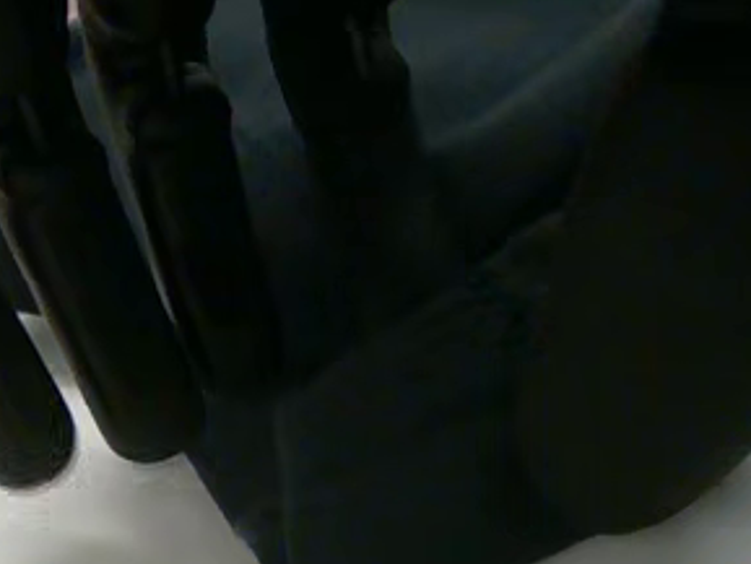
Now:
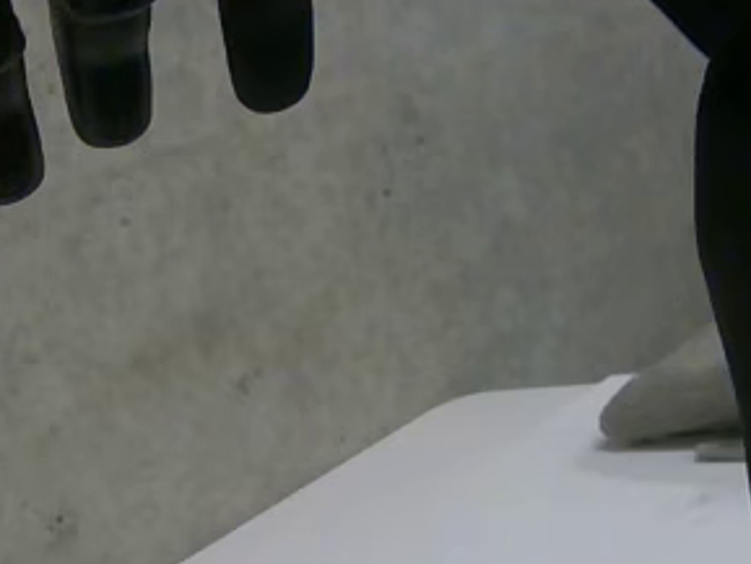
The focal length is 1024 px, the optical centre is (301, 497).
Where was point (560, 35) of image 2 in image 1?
out of view
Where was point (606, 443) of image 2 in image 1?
out of view
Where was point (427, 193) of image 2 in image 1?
out of view
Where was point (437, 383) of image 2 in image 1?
out of view
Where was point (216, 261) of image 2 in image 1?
out of view
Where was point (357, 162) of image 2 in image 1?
out of view
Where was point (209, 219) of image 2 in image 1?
out of view
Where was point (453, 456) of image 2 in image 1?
out of view
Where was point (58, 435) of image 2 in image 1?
out of view
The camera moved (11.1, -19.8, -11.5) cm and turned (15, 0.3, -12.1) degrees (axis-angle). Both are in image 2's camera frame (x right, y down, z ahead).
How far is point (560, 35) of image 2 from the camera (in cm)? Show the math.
In image 1: out of view, so can't triangulate
Depth by eye ≈ 113.0 cm
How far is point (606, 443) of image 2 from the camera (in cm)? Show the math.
In image 1: out of view, so can't triangulate
Depth by eye ≈ 73.7 cm
